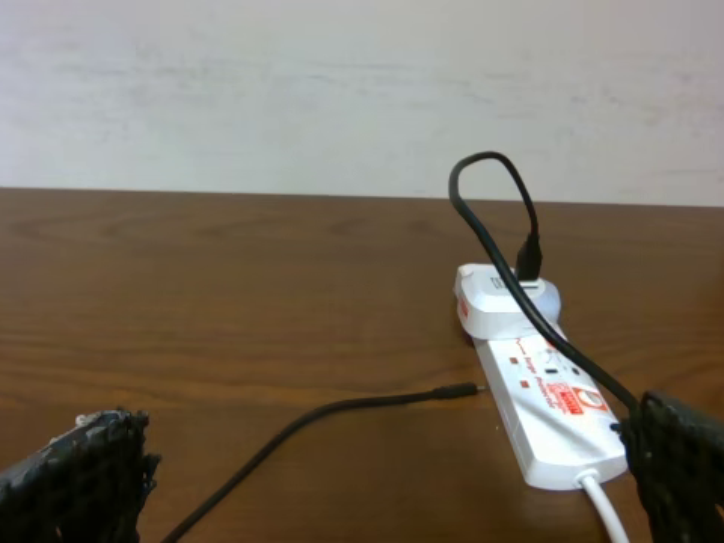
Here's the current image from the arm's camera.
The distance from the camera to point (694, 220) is 59.1 cm.
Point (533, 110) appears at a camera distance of 56.6 cm.
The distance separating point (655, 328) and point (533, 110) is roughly 29.0 cm.
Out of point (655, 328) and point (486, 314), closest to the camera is point (486, 314).
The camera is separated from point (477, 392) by 33.3 cm.
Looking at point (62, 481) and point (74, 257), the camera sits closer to point (62, 481).
